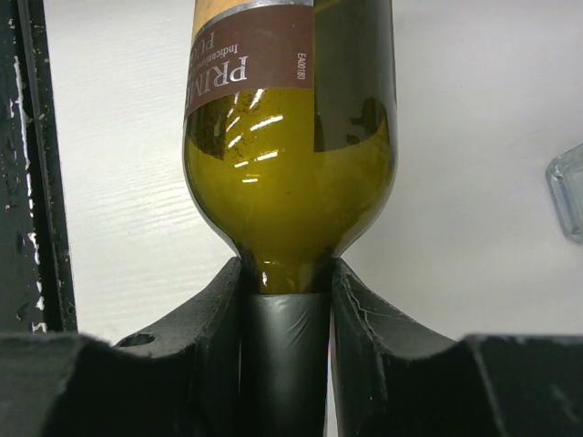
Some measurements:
Between pixel (245,260) and pixel (66,113), how much farther out is the latter? Roughly is fine.
181 mm
Estimate depth: pixel (423,321). Roughly is fine.
262 mm
Is the distance from the camera to pixel (116,291) smaller than the distance from the camera to pixel (304,248)?
nope
